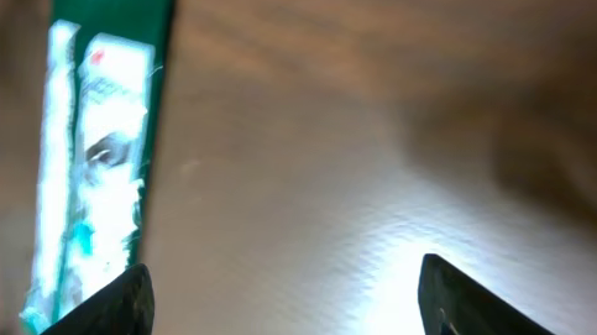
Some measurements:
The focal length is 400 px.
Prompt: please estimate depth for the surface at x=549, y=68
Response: ~11.0 cm

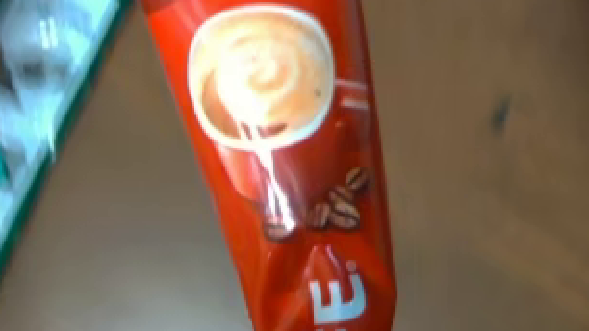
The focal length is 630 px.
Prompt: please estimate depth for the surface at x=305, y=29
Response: ~7.3 cm

